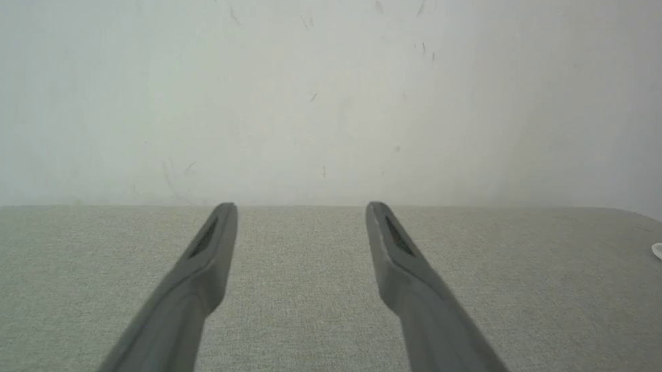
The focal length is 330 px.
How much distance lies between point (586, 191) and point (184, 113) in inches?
31.02

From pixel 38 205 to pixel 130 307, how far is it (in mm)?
433

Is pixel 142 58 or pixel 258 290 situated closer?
pixel 258 290

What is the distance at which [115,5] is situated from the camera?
0.398 meters

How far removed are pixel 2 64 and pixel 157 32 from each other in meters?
0.223

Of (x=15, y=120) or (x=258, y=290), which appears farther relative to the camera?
(x=15, y=120)

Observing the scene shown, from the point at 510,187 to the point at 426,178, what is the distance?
0.179 m

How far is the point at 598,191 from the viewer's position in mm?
703

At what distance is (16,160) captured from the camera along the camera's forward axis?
0.480m

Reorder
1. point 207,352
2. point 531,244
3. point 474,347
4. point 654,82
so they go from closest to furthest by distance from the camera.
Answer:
point 474,347 < point 207,352 < point 531,244 < point 654,82

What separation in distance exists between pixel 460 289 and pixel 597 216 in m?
0.325

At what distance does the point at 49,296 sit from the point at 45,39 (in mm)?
358

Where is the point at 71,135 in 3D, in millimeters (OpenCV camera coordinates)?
(-398, -77, 475)

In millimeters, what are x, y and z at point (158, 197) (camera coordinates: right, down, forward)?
(-293, 19, 550)

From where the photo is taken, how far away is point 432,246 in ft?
1.197

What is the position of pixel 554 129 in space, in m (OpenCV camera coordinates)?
(0.408, -0.103, 0.610)

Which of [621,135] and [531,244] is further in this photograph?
[621,135]

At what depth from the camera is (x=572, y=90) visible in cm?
57.5

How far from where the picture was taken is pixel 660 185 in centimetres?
72.9

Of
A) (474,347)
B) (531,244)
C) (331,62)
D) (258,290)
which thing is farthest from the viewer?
(331,62)

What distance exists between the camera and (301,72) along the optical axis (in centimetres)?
48.4

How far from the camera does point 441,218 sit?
0.428 m

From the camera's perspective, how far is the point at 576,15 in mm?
508
